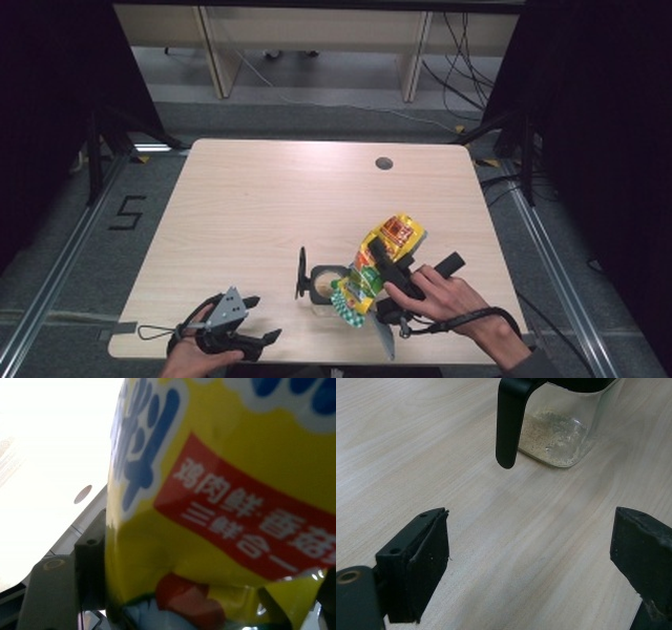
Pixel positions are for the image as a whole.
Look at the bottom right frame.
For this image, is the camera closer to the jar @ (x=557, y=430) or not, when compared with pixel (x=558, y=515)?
No.

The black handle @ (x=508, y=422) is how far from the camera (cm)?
13.5 centimetres.

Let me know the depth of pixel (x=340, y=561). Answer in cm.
14.0 centimetres.

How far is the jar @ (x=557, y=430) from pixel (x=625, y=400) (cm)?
10.0 centimetres.

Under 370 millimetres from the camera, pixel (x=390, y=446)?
Yes.

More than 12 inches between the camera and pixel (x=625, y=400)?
No.

